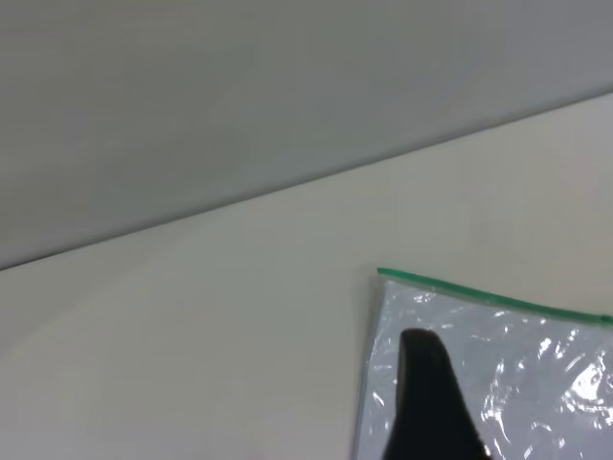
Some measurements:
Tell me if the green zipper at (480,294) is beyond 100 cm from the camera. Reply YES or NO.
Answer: NO
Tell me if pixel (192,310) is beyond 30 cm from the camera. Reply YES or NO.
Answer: YES
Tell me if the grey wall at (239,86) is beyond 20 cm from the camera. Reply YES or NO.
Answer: YES
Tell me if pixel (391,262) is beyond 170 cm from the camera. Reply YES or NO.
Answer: NO
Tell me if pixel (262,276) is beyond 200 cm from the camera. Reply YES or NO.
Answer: NO
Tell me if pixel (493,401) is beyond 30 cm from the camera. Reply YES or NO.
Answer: YES
